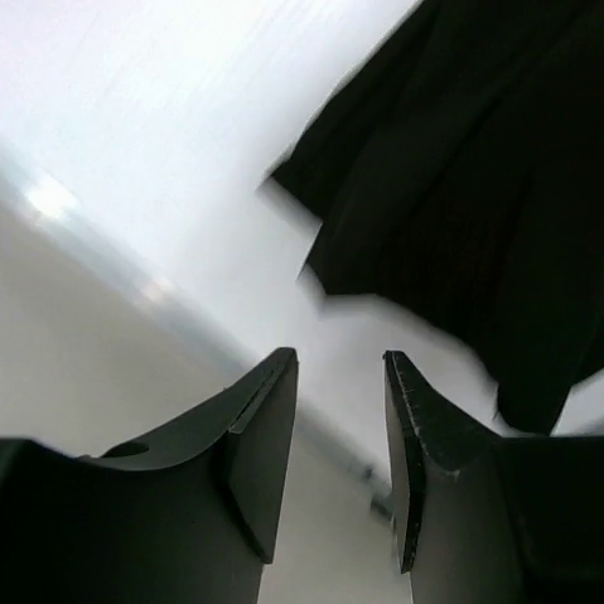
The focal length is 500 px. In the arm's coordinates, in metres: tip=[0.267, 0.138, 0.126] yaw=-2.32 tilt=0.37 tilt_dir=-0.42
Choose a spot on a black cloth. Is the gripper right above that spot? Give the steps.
Black cloth: pixel (537, 174)
Going straight down, the gripper lands at: (375, 226)
Offset right in the image ≈ 0.074 m
Offset up in the image ≈ 0.026 m
Image right, in the arm's axes = (cos(yaw), sin(yaw)) = (cos(-2.32), sin(-2.32)) = (-0.681, -0.732)
Image up, in the arm's axes = (-sin(yaw), cos(yaw)) = (0.732, -0.681)
Move = offset right × image right + offset up × image up = 0.074 × (-0.681, -0.732) + 0.026 × (0.732, -0.681) = (-0.031, -0.072) m
Goal = tip + move = (0.267, 0.138) + (-0.031, -0.072) = (0.236, 0.066) m
Distance to move = √((-0.031)² + (-0.072)²) = 0.078 m
Lined up (within 0.02 m)? 0.078 ≥ 0.02, so no
